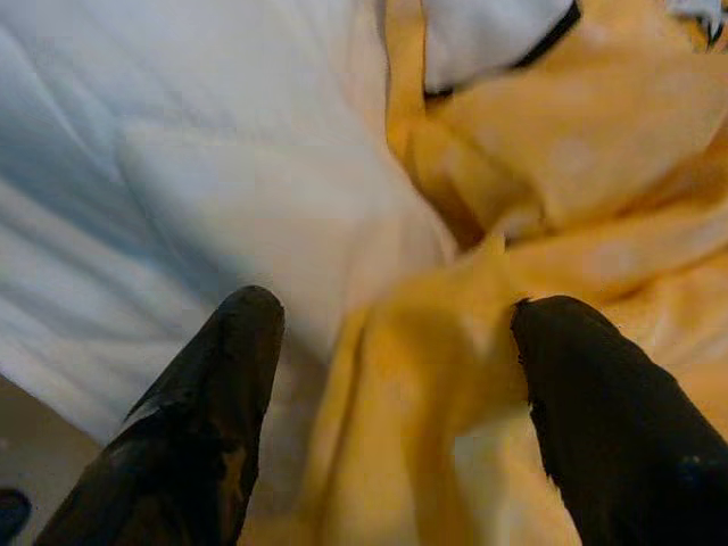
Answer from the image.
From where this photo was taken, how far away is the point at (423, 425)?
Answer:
Its depth is about 104mm.
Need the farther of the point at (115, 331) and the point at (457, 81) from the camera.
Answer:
Probably the point at (457, 81).
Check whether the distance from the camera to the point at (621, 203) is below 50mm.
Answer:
no
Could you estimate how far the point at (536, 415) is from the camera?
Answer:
It's about 91mm away.
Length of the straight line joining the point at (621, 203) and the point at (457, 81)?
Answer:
About 72mm.
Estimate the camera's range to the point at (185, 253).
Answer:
Depth: 118mm.
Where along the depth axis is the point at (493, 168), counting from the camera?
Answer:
Close to 141mm.
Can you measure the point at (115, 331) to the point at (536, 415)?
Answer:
My estimate is 121mm.
